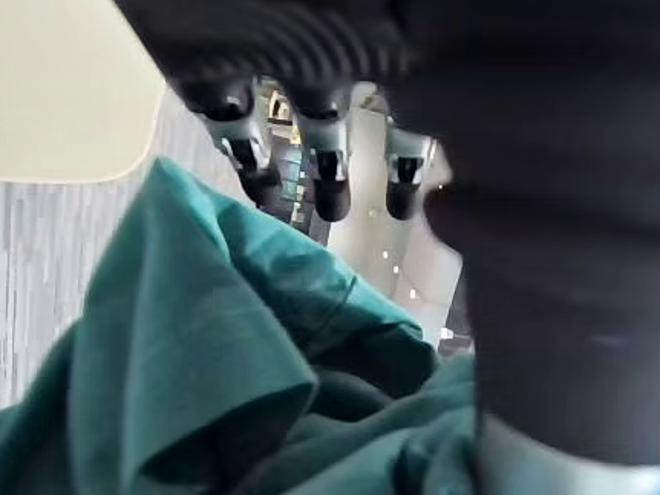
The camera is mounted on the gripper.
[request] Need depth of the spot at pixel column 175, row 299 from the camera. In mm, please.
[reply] 102 millimeters.
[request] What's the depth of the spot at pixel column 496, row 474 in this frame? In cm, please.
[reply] 6.3 centimeters.
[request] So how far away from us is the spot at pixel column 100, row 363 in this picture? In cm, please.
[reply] 9.6 centimeters.
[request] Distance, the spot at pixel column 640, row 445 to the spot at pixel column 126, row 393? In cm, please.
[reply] 8.8 centimeters.
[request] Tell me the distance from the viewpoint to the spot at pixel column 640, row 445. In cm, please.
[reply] 5.4 centimeters.
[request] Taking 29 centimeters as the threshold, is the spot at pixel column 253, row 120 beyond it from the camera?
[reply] Nope.
